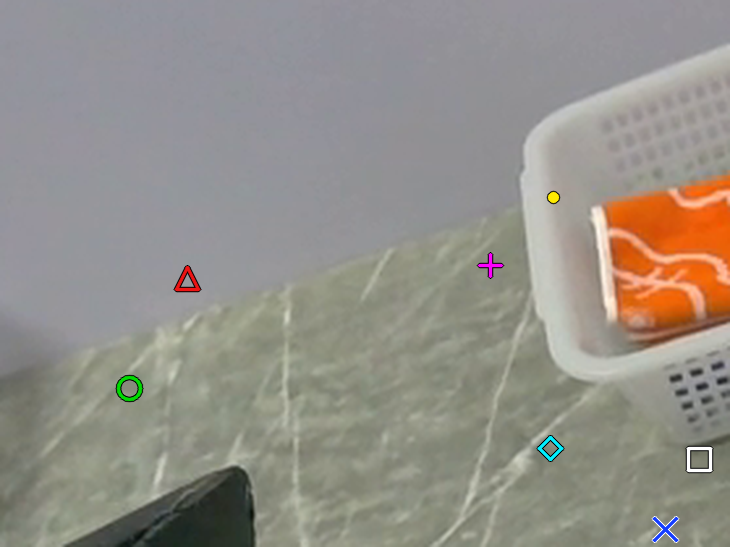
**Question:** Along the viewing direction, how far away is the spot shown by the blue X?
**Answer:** It's about 502 millimetres away.

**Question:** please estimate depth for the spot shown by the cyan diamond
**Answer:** 586 millimetres, roughly.

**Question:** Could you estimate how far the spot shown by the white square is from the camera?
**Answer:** The spot shown by the white square sits about 527 millimetres away.

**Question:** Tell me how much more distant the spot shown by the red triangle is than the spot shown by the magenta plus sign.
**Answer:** That's about 131 millimetres.

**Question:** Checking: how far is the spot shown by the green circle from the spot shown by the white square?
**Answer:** Close to 487 millimetres.

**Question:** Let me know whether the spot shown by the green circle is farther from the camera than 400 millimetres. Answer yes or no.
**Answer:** yes

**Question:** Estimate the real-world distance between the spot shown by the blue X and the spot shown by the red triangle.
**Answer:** 501 millimetres or so.

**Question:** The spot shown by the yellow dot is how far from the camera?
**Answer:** The depth is 602 millimetres.

